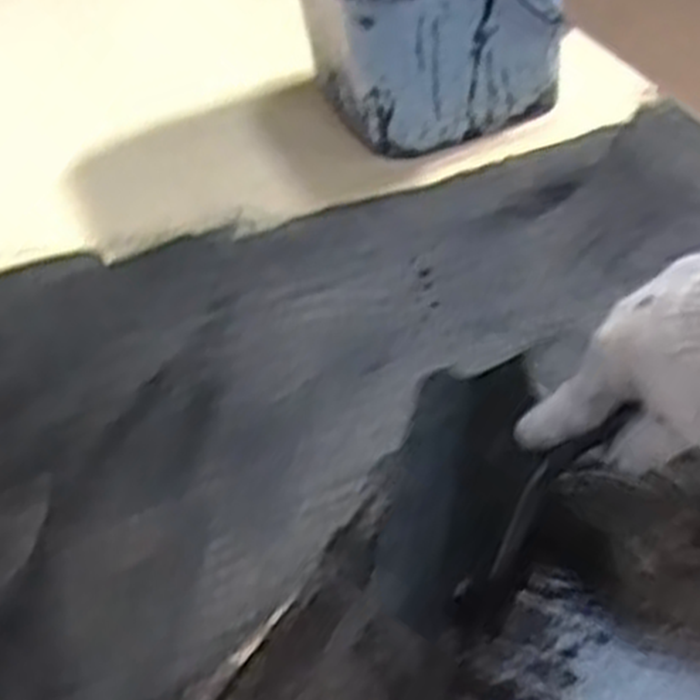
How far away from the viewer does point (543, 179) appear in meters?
0.869

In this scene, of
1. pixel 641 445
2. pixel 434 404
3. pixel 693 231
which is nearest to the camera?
pixel 641 445

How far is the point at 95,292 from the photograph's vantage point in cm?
82.2

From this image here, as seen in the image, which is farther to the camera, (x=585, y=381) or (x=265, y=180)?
(x=265, y=180)

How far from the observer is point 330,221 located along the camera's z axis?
851 mm

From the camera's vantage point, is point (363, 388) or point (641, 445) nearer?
point (641, 445)

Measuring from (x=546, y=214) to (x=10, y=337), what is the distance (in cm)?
38.9

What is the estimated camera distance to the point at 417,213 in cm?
84.0

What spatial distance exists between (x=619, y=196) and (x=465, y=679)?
0.403 meters

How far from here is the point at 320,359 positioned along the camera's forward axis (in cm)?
74.9

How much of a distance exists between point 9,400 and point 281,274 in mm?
199

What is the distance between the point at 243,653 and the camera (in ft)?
1.950

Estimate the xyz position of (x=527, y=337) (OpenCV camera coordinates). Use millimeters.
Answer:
(116, -8, 735)

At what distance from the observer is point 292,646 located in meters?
0.597

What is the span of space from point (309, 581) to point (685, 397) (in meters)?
0.232

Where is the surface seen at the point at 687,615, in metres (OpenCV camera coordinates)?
(0.172, 0.135, 0.576)

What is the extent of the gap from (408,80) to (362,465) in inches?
12.71

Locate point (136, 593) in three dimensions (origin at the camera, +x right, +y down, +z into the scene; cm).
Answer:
(-11.6, 13.2, 63.6)

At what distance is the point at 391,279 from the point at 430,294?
32 mm

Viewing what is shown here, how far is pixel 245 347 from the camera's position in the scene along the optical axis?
2.522 ft

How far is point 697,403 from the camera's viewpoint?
507 mm

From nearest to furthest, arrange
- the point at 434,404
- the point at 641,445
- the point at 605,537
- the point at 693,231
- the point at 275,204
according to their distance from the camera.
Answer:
the point at 641,445
the point at 605,537
the point at 434,404
the point at 693,231
the point at 275,204

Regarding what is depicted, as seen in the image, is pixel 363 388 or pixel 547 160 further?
pixel 547 160
